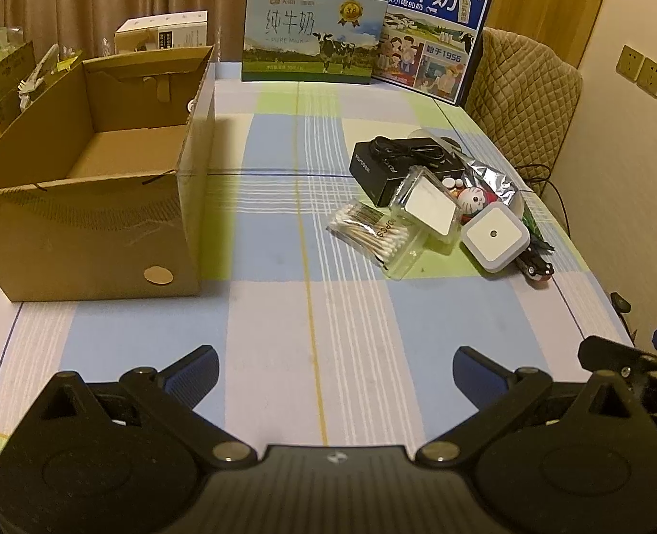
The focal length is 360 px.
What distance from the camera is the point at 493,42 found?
2.197 feet

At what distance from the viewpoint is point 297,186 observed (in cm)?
42.7

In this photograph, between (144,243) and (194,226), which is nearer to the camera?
(144,243)

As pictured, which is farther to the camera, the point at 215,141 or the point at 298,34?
the point at 298,34

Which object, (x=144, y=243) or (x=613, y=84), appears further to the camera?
(x=613, y=84)

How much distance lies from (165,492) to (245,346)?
0.765 feet

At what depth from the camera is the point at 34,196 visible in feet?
0.601

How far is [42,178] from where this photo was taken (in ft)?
1.029

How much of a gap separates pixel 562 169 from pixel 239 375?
1.129 m

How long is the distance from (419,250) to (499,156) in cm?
34.4

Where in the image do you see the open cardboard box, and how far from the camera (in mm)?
[106,150], 431 mm

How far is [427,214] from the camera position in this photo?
0.367 metres

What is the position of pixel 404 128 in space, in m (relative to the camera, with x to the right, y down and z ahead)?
(0.131, -0.242, 0.582)

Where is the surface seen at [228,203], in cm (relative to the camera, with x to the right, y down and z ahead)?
(-11.3, -7.2, 39.0)

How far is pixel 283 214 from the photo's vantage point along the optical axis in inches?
15.36

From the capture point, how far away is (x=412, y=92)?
0.712 metres

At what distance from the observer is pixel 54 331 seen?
0.803ft

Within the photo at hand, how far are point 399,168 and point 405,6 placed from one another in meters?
0.473
